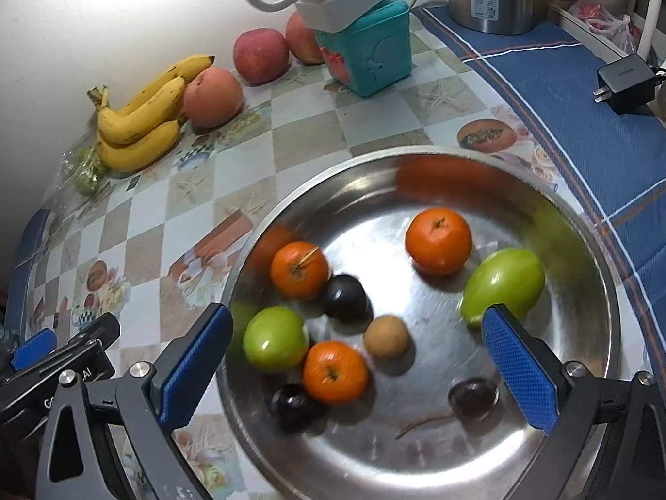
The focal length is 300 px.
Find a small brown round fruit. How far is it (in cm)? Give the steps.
Location: (387, 337)
Edges: (363, 336), (410, 336)
Span in pixels = 410 − 363 = 47 px
Real span ≈ 2.5 cm
Distance = focal length × real span / span in pixels = 300 × 2.5 / 47 = 16.0 cm
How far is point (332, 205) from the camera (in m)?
0.20
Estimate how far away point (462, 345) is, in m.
0.16
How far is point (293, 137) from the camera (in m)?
0.27
